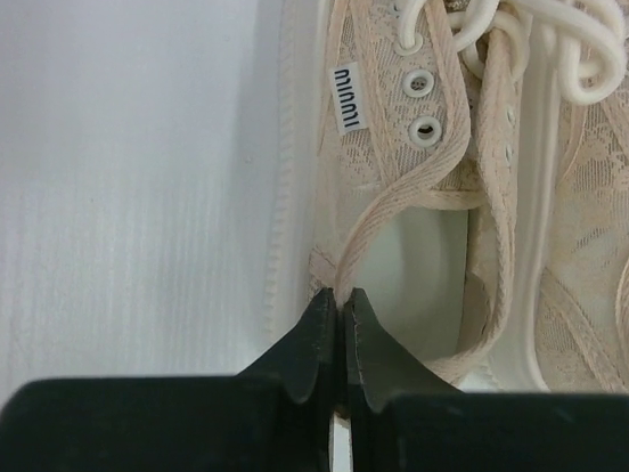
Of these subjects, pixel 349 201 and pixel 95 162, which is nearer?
pixel 349 201

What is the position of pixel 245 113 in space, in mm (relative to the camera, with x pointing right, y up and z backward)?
(-29, 52, -191)

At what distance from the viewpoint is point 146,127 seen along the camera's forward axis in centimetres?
18.3

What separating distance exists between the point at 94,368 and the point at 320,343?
0.129 m

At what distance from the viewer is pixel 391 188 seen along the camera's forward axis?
0.136 meters

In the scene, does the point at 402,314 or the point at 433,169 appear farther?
the point at 402,314

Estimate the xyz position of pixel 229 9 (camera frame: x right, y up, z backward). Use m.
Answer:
(-0.035, 0.094, -0.188)

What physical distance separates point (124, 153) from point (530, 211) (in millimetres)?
165

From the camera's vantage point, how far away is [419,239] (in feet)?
0.618

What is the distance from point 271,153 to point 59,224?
0.289 feet

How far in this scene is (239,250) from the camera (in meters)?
0.193

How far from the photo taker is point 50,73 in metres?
0.175

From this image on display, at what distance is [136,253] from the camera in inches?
7.26

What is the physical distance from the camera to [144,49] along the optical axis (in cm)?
18.1

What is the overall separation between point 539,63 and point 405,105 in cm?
6.0

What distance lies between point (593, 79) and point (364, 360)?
13.2cm

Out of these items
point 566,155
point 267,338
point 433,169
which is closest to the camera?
point 433,169

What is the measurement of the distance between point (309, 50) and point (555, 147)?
0.104 meters

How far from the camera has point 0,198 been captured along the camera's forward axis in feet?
0.567

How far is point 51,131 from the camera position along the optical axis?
0.176 m

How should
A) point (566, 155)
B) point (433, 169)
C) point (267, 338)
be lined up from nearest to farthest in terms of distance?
point (433, 169), point (566, 155), point (267, 338)

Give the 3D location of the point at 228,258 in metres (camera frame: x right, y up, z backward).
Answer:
(-0.037, -0.010, -0.192)
